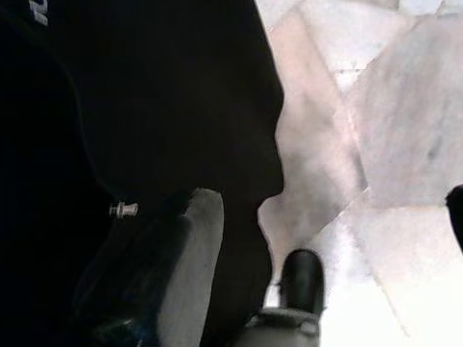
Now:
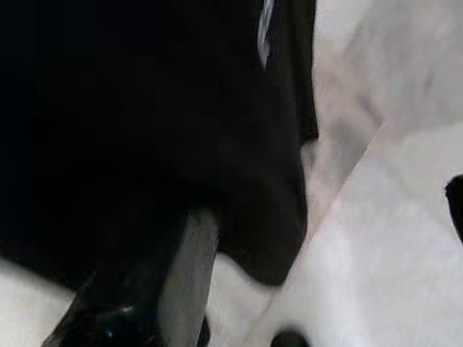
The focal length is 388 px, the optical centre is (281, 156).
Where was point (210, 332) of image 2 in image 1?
out of view
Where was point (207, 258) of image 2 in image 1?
on the gripper
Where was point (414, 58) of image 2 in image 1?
[428, 115]
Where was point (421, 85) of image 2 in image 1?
[424, 150]
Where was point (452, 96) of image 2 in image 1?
[455, 173]
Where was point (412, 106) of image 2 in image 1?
[405, 174]
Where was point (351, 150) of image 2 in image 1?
[322, 206]
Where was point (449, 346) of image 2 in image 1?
out of view
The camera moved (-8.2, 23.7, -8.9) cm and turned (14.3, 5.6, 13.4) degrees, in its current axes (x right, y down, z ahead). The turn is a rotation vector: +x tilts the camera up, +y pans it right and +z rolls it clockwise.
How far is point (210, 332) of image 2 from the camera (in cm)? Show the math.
Match in image 1: out of view, so can't triangulate
Estimated depth ≈ 63.3 cm
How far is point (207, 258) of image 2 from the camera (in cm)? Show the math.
Match in image 1: it moves with the camera, so can't triangulate
Estimated depth ≈ 8.6 cm
